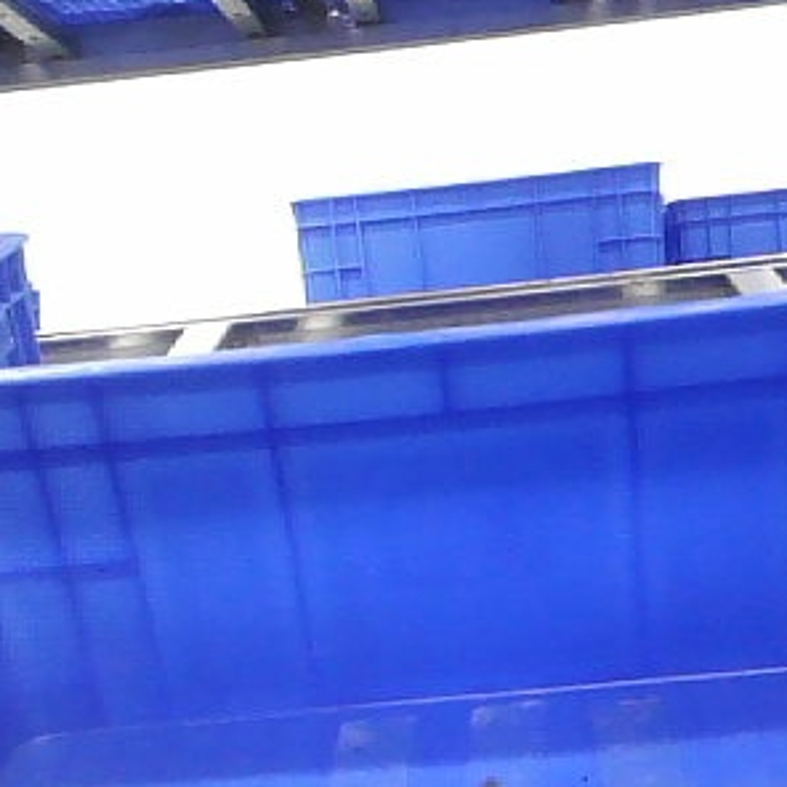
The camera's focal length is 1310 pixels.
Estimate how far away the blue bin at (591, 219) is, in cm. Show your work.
True size ≈ 43.3 cm
Opposite edges: (301, 253), (660, 214)
Apparent size = sqrt((660 - 301)^2 + (253 - 214)^2) = 361 px
Depth = focal length * true size / apparent size = 1310 * 43.3 / 361 = 157.1 cm
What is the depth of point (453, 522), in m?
0.524
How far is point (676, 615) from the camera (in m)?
0.540
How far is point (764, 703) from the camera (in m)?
0.532
